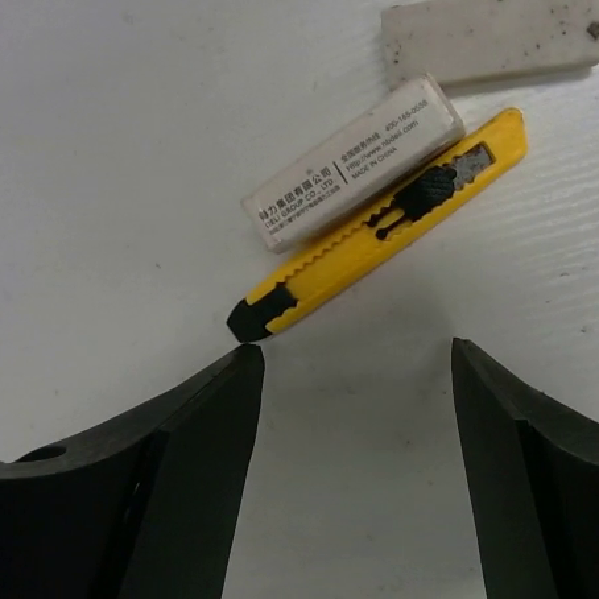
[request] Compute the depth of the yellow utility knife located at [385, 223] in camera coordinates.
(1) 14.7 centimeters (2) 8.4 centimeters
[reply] 1
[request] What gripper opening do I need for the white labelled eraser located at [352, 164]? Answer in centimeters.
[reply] 1.6 centimeters.
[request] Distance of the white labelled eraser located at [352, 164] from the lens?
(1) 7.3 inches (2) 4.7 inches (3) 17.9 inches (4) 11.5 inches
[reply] 2
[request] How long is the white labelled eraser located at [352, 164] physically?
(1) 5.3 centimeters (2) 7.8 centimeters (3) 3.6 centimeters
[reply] 1
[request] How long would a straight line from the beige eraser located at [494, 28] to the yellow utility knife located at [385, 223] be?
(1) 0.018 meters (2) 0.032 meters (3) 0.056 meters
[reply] 3
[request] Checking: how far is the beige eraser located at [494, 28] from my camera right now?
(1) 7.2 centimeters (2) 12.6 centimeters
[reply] 2
